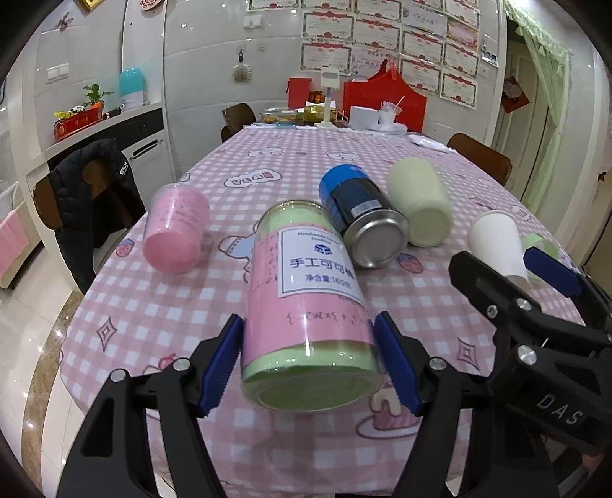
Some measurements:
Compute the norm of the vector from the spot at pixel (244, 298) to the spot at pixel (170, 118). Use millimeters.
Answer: 1504 millimeters or so.
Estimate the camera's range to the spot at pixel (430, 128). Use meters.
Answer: Depth: 1.129 meters.
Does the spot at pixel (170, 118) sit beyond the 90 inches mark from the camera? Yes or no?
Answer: no
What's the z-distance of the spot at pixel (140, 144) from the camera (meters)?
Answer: Estimated at 0.938 meters.
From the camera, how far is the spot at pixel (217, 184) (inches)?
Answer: 13.6 inches.
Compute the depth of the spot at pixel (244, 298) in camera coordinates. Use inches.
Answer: 7.3 inches.
